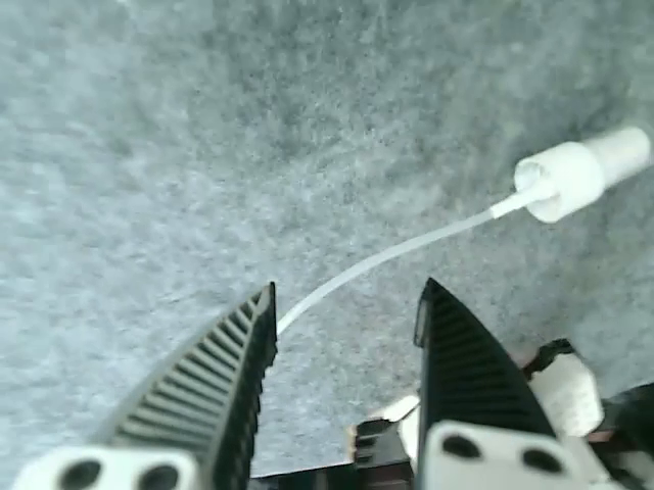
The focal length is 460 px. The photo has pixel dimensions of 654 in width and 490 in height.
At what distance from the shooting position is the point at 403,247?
176 millimetres

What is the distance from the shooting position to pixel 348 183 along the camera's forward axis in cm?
15.6

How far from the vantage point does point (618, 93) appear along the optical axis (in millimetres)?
156

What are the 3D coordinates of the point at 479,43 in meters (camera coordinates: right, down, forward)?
(0.047, -0.062, 0.139)

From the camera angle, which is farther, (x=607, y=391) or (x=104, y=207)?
(x=607, y=391)

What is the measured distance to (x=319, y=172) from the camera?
0.498 ft

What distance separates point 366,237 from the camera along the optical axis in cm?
17.2

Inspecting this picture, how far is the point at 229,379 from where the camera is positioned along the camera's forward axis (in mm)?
96

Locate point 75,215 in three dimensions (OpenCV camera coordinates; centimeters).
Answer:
(-7.8, -1.1, 14.4)

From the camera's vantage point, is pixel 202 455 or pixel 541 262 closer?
pixel 202 455

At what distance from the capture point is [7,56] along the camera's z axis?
115 mm

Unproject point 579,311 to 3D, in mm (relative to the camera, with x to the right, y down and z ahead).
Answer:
(122, 30, 221)

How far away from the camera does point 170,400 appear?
0.090 metres

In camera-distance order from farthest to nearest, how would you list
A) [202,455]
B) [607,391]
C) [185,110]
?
[607,391], [185,110], [202,455]

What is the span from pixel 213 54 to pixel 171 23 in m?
0.012

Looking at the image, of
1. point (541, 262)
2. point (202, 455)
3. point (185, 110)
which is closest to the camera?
point (202, 455)

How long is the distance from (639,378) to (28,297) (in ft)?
1.033

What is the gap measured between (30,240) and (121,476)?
0.105 m

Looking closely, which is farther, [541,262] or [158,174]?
[541,262]

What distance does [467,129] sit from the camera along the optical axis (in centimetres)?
15.5

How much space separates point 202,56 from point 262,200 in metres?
0.047

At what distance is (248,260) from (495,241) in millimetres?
97

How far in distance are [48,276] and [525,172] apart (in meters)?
0.166
